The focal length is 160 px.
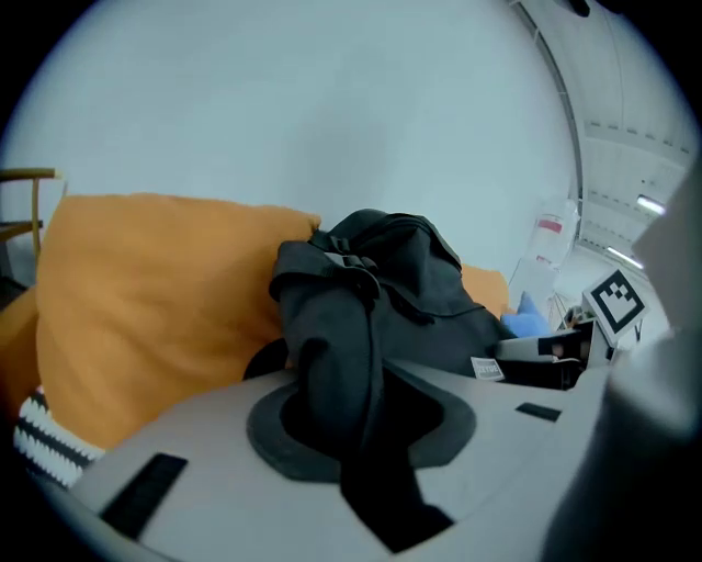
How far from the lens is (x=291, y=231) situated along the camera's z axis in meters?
0.222

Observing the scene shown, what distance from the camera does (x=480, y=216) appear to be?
51.4 cm

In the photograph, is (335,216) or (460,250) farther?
(460,250)

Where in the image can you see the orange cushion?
(142, 295)

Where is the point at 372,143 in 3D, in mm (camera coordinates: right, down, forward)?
(38, -299, 306)

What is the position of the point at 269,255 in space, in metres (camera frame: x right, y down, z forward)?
(-0.106, -0.028, 0.189)

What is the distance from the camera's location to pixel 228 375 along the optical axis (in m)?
0.138

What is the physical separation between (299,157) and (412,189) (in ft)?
0.918

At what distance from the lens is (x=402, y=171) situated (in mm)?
355

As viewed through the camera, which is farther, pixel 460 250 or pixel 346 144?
pixel 460 250

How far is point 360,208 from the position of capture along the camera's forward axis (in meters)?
0.361

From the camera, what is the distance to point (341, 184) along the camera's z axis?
32.6cm

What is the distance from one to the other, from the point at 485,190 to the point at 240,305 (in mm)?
764

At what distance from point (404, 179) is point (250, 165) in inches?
13.48

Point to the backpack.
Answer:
(384, 284)

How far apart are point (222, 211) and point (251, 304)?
0.123m

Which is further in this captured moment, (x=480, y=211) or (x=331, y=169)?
(x=480, y=211)

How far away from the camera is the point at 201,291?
13.7cm

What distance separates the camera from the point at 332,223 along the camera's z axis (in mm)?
354
